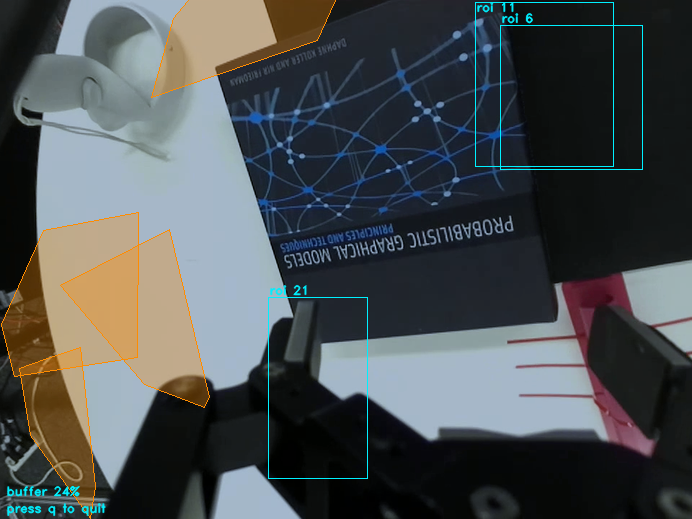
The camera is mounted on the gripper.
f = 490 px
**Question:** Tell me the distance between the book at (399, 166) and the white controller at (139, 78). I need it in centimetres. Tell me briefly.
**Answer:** Best guess: 27.2 centimeters.

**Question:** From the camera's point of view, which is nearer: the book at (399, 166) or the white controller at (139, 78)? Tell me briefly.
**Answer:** the book

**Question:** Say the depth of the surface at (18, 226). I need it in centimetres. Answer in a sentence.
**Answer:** It's about 116.7 centimeters away.

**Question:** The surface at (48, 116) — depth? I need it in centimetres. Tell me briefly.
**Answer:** Around 49.1 centimeters.

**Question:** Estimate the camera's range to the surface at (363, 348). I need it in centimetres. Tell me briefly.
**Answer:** 47.7 centimeters or so.

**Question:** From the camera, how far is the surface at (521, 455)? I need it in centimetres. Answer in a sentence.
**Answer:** The depth is 8.3 centimeters.

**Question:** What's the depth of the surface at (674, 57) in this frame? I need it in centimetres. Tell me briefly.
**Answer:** About 32.0 centimeters from the camera.

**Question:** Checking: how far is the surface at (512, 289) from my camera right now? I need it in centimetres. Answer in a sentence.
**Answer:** It's roughly 35.0 centimeters from the lens.

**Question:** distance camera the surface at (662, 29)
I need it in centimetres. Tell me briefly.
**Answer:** Depth: 31.7 centimeters.

